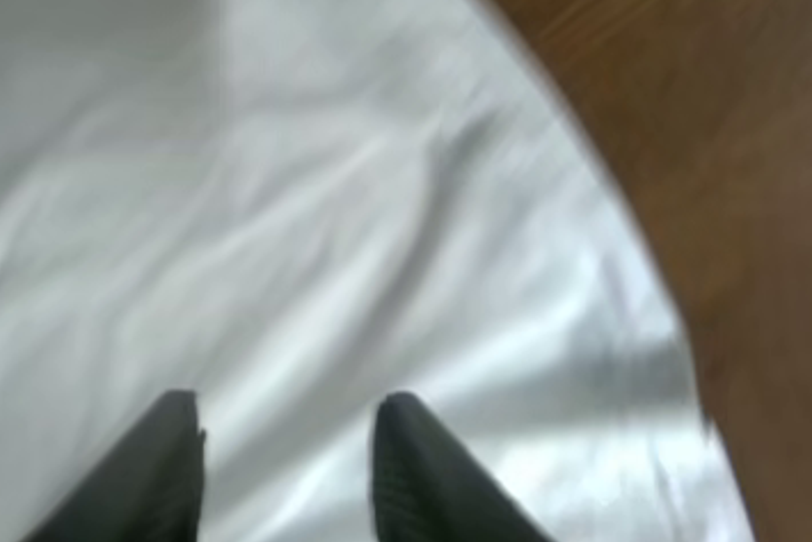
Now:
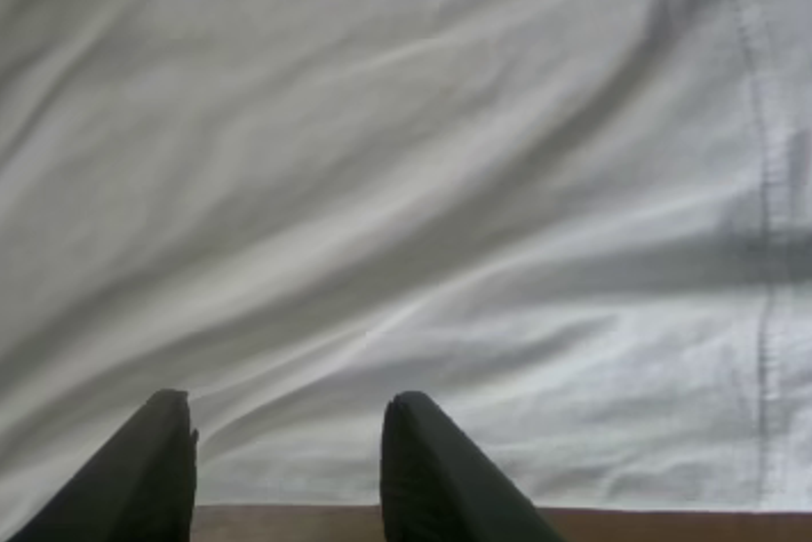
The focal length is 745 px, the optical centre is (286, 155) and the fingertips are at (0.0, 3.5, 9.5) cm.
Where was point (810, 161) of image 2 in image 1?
[626, 280]
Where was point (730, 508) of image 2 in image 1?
out of view
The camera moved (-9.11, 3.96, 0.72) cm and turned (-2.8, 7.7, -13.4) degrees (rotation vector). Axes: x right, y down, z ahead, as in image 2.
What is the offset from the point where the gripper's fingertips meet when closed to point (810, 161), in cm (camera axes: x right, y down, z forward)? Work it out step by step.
Match in image 1: (626, 280)
Lens distortion: small
Without the rotation = (626, 280) rotated by (2.8, -7.7, 13.4) degrees = (479, 298)
Parallax in x = 479 - 810 = -331 px
Pixels from centre = 479 - 286 = 193 px
Depth = (focal length * move right - pixels from centre * move ahead) / parallax = (745 * (-9.11) - 193 * 0.72) / (-331) = (-6786.95 - 138.96) / (-331) = -6925.91 / (-331) = 20.9 cm
Right of the camera ≈ 14.9 cm
Down from the camera ≈ 0.2 cm
From the fingertips = (right, down, depth) - fingertips = (14.9, 0.2, 20.9) - (0.0, 3.5, 9.5) = (14.9, -3.3, 11.4) cm
Is that point where the fingertips would close? no
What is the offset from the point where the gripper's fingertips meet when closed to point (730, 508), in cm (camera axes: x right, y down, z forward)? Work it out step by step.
Match in image 1: out of view, so can't triangulate
Depth by eye ≈ 24.6 cm
Right of the camera ≈ 14.9 cm
Down from the camera ≈ 11.9 cm
From the fingertips = (right, down, depth) - fingertips = (14.9, 11.9, 24.6) - (0.0, 3.5, 9.5) = (14.9, 8.4, 15.1) cm
Is that point where the fingertips would close? no
